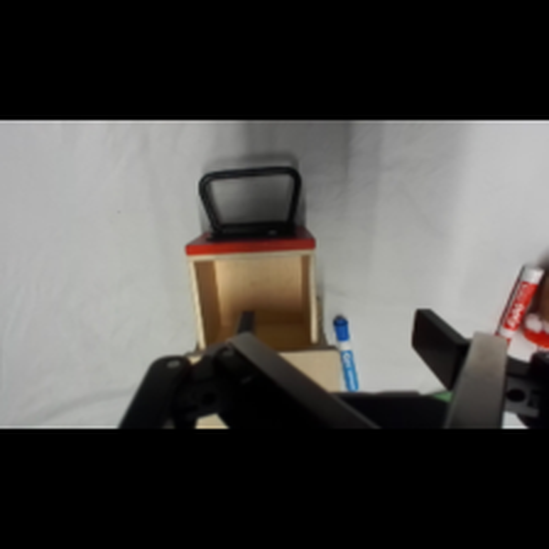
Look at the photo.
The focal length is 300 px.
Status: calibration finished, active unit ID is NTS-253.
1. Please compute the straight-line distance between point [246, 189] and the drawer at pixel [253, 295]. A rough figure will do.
13 cm.
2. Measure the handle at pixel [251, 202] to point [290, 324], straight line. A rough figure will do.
16 cm.
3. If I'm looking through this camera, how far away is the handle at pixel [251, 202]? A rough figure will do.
34 cm.
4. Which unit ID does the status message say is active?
The active unit ID is NTS-253.
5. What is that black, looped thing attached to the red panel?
A handle
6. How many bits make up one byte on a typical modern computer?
Eight bits
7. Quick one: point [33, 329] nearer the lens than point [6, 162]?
No.
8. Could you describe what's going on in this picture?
A dark gripper reaches over a pale surface where a small wooden drawer with a red front sits open. A blue marker lies beside it, and a red marker and other items are partly visible at the right edge.
